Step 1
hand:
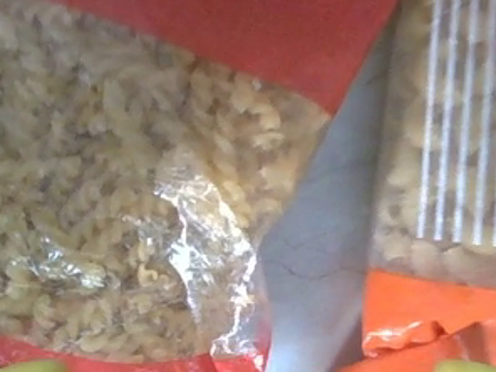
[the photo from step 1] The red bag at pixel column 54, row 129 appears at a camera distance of 18.4 cm.
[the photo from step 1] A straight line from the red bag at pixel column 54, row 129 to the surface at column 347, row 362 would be 13.4 cm long.
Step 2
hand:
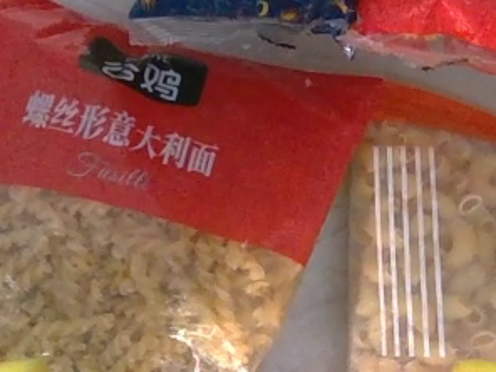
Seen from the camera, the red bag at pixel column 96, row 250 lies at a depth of 24.3 cm.
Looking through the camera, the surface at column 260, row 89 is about 26.4 cm away.
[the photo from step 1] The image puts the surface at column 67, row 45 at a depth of 17.5 cm.
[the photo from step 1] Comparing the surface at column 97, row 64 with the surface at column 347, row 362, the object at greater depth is the surface at column 347, row 362.
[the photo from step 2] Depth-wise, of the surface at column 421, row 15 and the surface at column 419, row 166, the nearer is the surface at column 421, row 15.
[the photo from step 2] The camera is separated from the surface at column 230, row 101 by 25.9 cm.
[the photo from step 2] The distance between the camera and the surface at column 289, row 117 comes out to 26.1 cm.
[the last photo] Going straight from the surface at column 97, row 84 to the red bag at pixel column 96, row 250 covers 6.2 cm.
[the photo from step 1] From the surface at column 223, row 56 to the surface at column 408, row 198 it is 7.6 cm.
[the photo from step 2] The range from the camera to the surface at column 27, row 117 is 24.3 cm.
